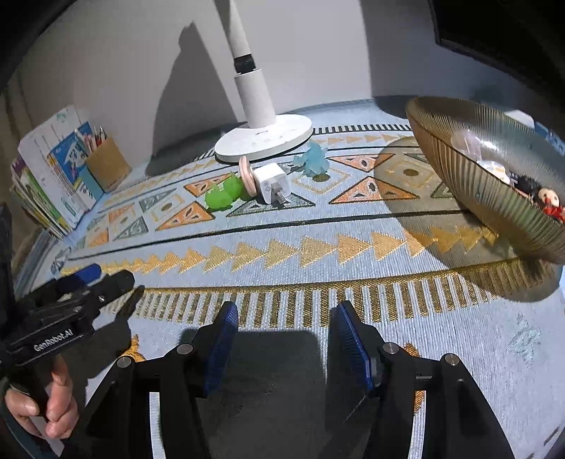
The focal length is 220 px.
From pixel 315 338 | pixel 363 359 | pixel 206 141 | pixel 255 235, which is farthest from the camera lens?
pixel 206 141

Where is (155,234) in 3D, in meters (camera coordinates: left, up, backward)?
(0.152, 0.019, -0.225)

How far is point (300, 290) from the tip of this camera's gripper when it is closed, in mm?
18

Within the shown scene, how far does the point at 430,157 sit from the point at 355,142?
0.147 m

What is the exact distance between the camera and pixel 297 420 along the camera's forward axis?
0.295 ft

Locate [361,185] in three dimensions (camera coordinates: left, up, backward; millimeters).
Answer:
(-75, 62, -196)

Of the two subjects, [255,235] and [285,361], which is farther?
[255,235]

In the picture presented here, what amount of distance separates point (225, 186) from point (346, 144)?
16.6 cm

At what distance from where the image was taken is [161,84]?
0.978 ft

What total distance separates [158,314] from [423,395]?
19.5cm

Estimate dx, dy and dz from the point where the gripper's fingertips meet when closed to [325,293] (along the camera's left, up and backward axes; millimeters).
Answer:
(-25, 9, -7)

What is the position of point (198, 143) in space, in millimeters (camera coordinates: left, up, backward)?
(180, 222, -392)

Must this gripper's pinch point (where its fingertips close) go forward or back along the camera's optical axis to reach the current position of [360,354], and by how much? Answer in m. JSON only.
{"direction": "back", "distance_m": 0.056}

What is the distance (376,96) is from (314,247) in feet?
1.185

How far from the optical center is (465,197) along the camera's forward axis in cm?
11.3

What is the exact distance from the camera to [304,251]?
0.162m

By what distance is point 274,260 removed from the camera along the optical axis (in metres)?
0.162

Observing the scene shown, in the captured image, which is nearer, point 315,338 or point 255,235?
point 315,338

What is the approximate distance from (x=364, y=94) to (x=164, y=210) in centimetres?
39.8

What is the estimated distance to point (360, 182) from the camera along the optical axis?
0.201 meters

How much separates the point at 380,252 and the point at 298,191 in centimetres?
10.4

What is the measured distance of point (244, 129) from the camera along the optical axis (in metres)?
0.333

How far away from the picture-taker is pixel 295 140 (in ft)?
0.863

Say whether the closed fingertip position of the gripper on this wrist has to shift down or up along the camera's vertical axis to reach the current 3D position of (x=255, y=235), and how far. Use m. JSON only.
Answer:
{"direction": "up", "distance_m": 0.049}

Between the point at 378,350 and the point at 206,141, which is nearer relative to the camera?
the point at 378,350

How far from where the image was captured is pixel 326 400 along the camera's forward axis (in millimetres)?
94

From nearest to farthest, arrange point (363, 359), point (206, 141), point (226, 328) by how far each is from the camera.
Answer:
point (363, 359)
point (226, 328)
point (206, 141)
